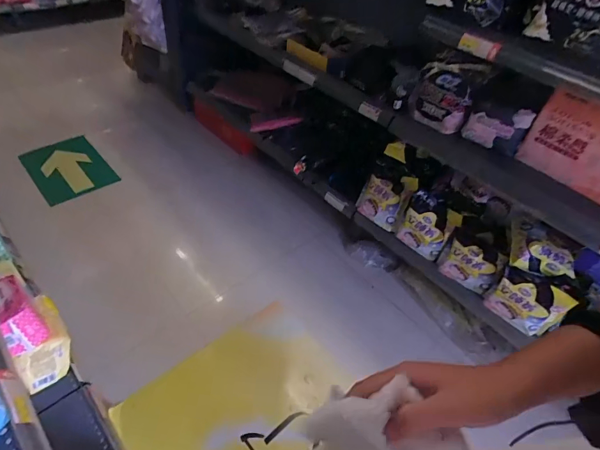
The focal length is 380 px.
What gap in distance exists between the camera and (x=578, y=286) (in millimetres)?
994

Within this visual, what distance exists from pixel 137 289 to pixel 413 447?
1.518 m

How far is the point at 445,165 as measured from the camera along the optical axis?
3.840 feet

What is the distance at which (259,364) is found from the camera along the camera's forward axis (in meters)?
1.135

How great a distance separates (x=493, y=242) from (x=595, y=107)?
417mm

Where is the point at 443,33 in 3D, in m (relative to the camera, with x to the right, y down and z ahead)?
(0.373, -0.500, 1.002)

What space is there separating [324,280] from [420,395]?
115.9 cm

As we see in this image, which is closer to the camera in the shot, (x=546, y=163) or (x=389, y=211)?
(x=546, y=163)

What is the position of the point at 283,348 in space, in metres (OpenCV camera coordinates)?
(-0.053, 0.385, 1.189)

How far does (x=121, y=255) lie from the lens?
156.6 centimetres

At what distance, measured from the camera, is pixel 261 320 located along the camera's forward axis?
1288mm

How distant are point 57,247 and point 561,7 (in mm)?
1728

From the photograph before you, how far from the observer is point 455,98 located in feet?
3.606

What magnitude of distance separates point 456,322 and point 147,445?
0.996 m

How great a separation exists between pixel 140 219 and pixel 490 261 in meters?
1.310

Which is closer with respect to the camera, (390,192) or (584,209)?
(584,209)

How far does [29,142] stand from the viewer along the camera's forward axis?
1.891 m

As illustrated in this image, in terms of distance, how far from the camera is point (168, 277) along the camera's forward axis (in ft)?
5.238

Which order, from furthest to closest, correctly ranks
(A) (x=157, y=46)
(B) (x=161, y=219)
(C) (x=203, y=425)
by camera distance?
(A) (x=157, y=46) > (B) (x=161, y=219) > (C) (x=203, y=425)

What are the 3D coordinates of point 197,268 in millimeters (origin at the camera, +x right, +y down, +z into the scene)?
(-431, 183, 1576)

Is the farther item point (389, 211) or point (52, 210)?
point (52, 210)

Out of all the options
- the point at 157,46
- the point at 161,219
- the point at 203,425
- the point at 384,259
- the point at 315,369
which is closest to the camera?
the point at 203,425

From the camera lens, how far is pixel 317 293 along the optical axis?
1.392 metres
